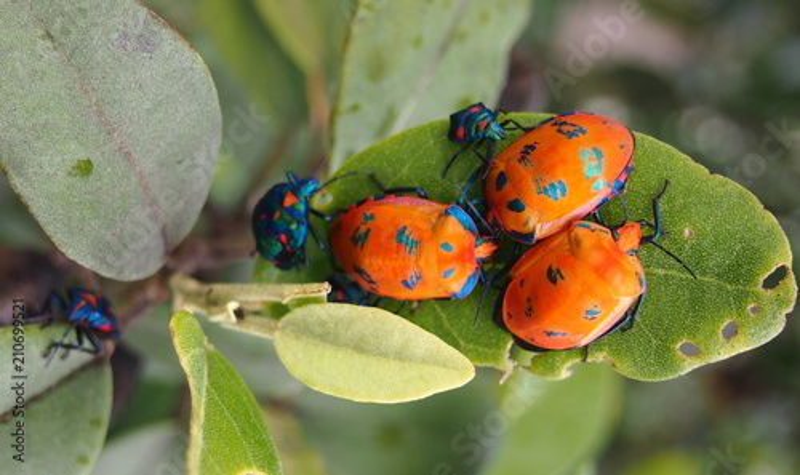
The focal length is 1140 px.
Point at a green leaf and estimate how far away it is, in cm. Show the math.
Pixel: (669, 301)
Opposite edges: (314, 205), (794, 291)
Apparent size = sqrt((794 - 314)**2 + (291 - 205)**2) = 488 px
Physical size ~ 5.0 cm
Depth = focal length * physical size / apparent size = 1140 * 5.0 / 488 = 11.7 cm
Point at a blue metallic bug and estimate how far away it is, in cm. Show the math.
Pixel: (290, 219)
Opposite edges: (263, 256), (357, 170)
Apparent size = sqrt((357 - 263)**2 + (256 - 170)**2) = 127 px
Physical size ~ 1.5 cm
Depth = focal length * physical size / apparent size = 1140 * 1.5 / 127 = 13.5 cm
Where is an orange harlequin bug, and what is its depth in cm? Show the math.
Pixel: (578, 285)
Opposite edges: (508, 330), (661, 229)
Apparent size = sqrt((661 - 508)**2 + (330 - 229)**2) = 183 px
Physical size ~ 2.0 cm
Depth = focal length * physical size / apparent size = 1140 * 2.0 / 183 = 12.5 cm
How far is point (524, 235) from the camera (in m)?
0.12
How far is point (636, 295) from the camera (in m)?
0.12
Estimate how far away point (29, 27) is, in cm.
10.8
